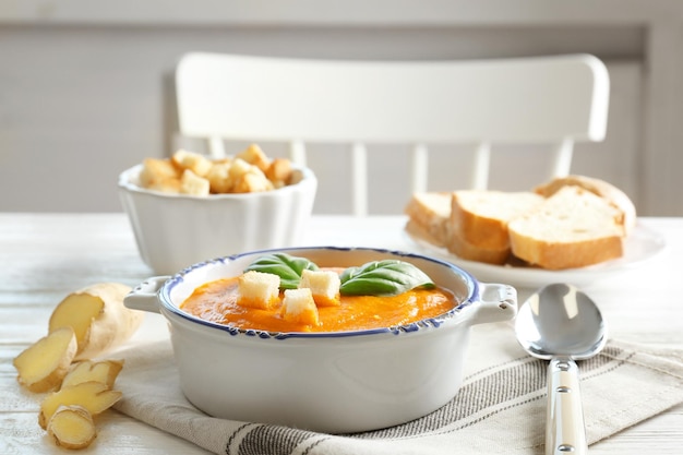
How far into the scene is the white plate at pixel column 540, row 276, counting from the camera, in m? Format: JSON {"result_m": 1.003}
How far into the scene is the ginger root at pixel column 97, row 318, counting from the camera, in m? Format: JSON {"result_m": 0.887}
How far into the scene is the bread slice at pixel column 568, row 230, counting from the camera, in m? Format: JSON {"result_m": 1.076}
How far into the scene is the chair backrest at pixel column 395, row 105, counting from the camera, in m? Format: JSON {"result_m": 1.424}
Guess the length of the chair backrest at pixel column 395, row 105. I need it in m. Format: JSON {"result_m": 0.404}
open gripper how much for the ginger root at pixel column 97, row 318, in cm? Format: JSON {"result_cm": 4.1}
